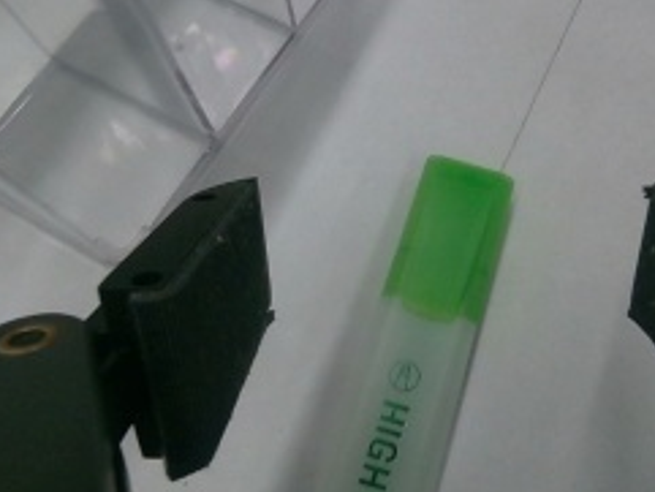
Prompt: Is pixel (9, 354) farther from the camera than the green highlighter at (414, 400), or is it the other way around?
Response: the green highlighter at (414, 400)

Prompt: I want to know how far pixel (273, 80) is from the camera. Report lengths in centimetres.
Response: 17.8 cm

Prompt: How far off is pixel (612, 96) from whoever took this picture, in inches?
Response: 6.5 in

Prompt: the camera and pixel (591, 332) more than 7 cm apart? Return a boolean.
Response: true

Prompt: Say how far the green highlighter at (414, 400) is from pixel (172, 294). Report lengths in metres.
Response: 0.069 m

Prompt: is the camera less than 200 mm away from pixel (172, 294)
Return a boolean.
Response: true

